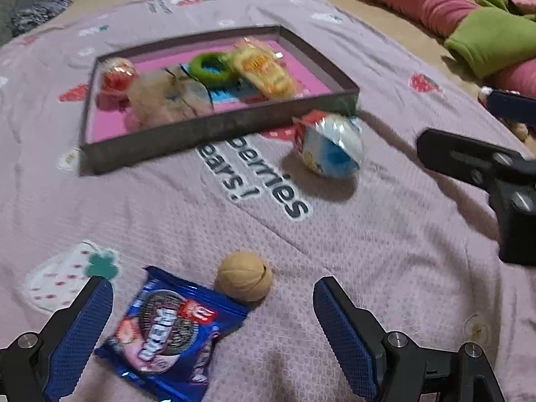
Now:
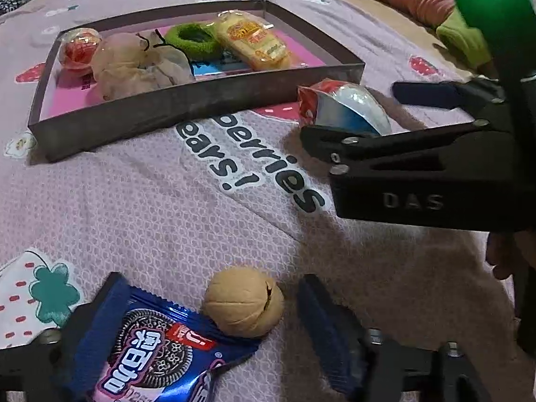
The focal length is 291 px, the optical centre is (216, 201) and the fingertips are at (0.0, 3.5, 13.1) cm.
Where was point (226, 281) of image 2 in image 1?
[233, 257]
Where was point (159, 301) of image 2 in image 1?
[176, 281]
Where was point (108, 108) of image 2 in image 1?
[143, 134]
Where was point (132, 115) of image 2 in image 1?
[162, 139]
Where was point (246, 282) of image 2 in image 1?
[248, 258]
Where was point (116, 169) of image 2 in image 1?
[151, 182]
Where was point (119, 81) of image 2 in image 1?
[152, 110]
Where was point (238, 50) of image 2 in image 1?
[250, 80]
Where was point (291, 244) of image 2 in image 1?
[278, 240]
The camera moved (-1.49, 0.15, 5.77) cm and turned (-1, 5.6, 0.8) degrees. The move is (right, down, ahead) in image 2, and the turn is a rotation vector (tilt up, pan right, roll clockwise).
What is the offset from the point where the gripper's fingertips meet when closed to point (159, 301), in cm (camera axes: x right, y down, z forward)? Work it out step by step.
Same point in image 1: (176, 281)
Lens distortion: too large to triangulate
Estimated depth ≈ 11.2 cm
Right of the camera ≈ -2.3 cm
Down from the camera ≈ 4.1 cm
Offset = (right, down, depth) − fingertips = (-2.3, 4.1, 11.2) − (0.0, 3.5, 13.1) = (-2.3, 0.6, -1.9) cm
If I closed now, would that point be between the fingertips? maybe
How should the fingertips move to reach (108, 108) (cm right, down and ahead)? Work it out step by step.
Same point in image 1: (143, 134)
Lens distortion: too large to triangulate
Estimated depth ≈ 19.2 cm
Right of the camera ≈ -7.7 cm
Down from the camera ≈ -6.7 cm
Offset = (right, down, depth) − fingertips = (-7.7, -6.7, 19.2) − (0.0, 3.5, 13.1) = (-7.7, -10.2, 6.1) cm
If I closed now, would that point be between the fingertips? no
